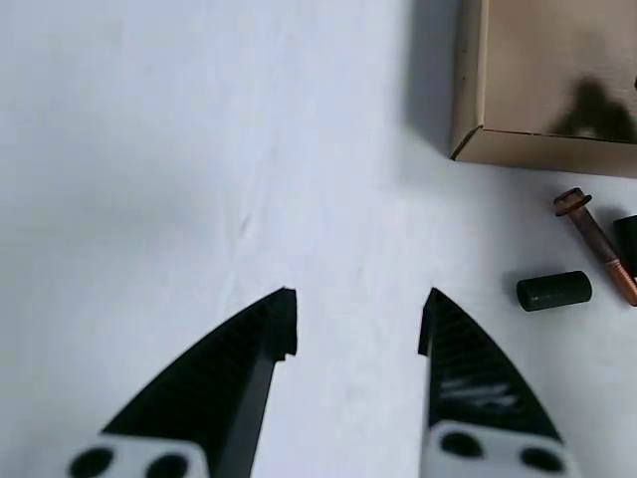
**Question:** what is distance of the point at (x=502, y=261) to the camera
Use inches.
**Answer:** 10.1

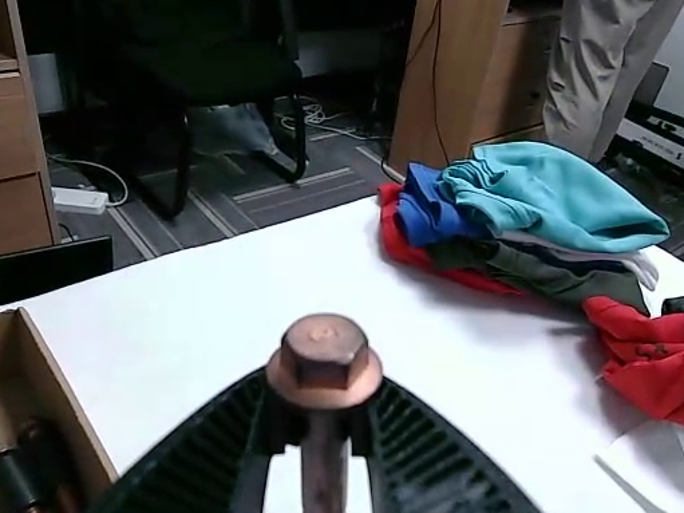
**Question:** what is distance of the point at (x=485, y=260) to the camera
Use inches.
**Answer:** 18.1

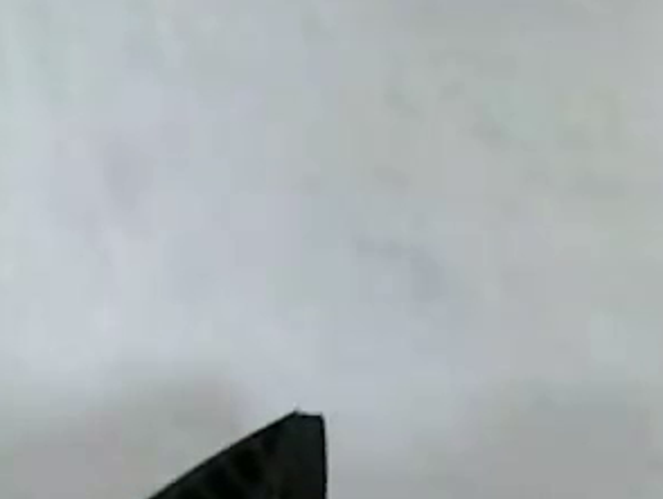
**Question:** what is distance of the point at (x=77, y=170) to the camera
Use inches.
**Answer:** 5.8

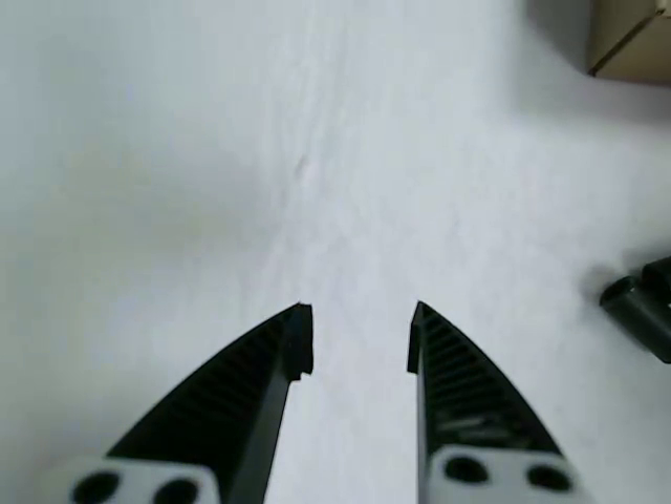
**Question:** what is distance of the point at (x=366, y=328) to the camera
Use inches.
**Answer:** 7.9

